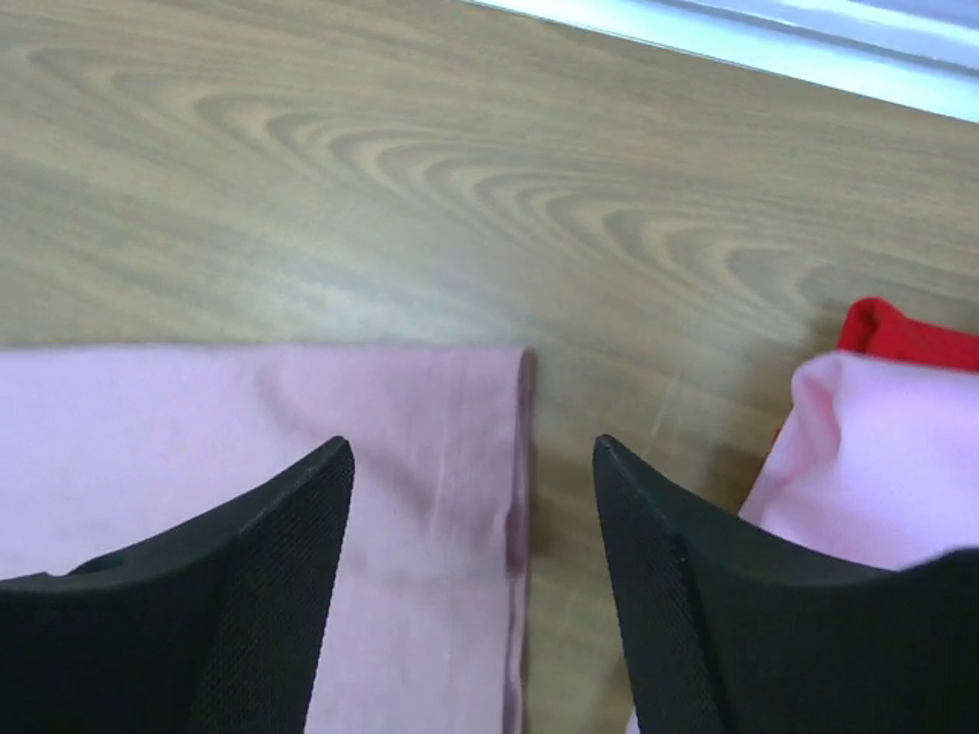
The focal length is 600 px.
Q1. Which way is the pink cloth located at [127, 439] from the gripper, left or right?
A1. left

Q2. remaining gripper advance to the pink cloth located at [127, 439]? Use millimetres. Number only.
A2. 56

